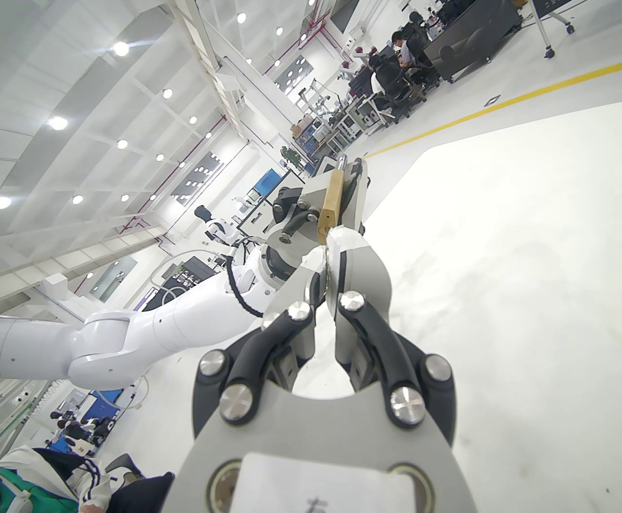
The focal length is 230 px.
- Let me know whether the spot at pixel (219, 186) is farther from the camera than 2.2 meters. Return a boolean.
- True
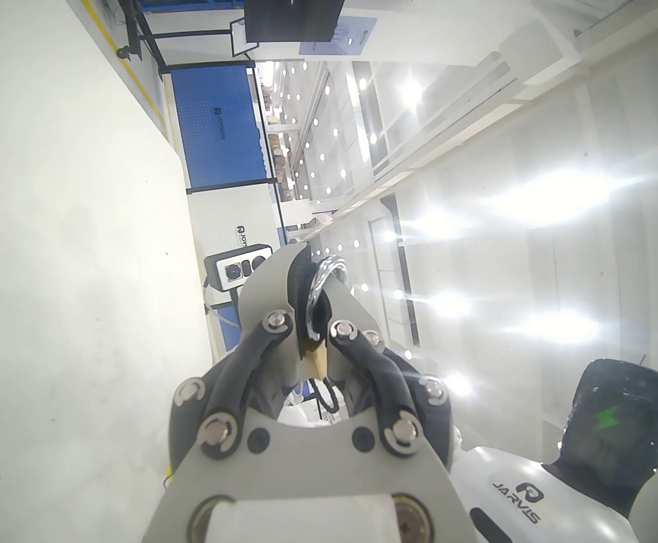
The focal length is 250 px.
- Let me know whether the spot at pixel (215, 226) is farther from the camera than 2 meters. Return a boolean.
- True
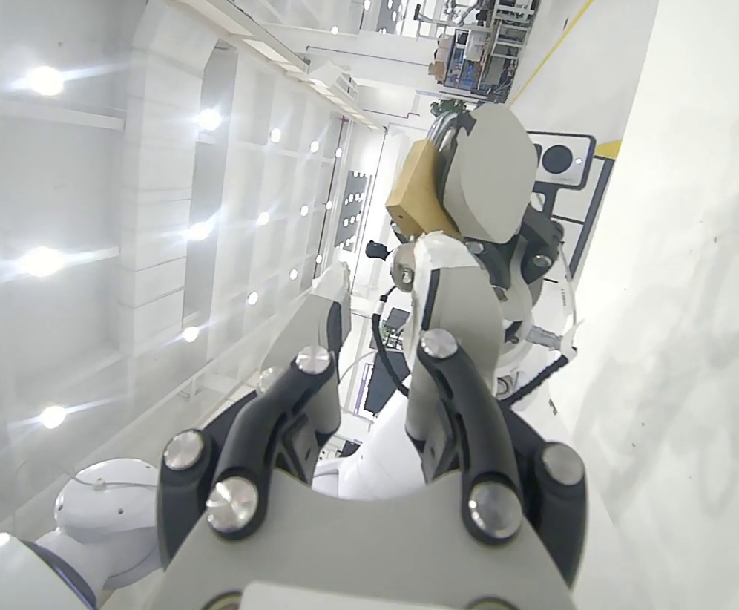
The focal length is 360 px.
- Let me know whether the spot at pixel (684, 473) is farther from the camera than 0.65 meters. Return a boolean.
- False
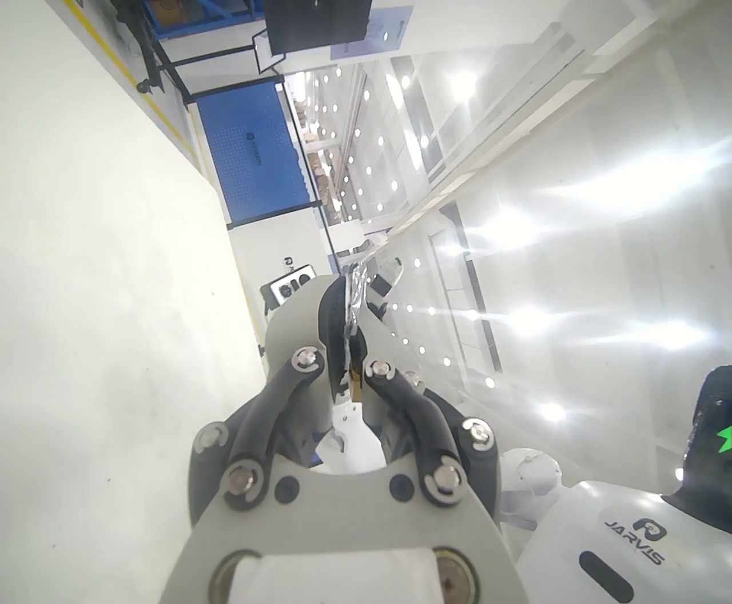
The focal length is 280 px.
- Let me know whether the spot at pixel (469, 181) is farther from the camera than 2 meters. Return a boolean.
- True
